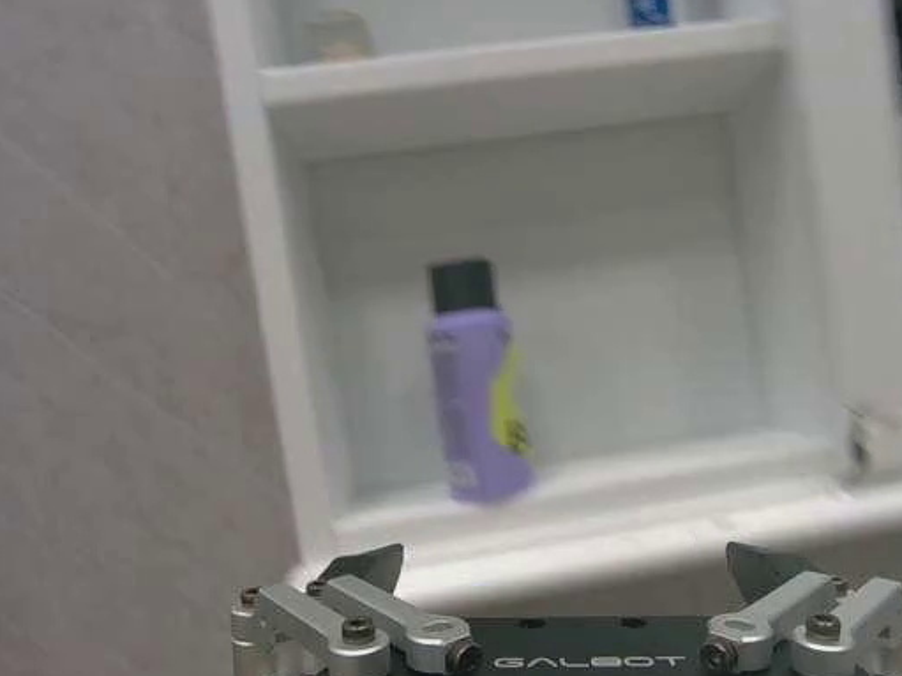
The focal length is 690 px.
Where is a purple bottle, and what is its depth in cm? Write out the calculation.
Pixel: (475, 353)
Opposite edges: (460, 262), (494, 502)
Size in pixels = √((494 − 460)² + (502 − 262)²) = 242 px
Actual size ≈ 12.7 cm
Depth = focal length × actual size ÷ size in pixels = 690 × 12.7 ÷ 242 = 36.2 cm
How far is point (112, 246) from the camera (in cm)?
42.1
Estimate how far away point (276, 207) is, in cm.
34.6
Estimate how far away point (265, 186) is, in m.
0.344
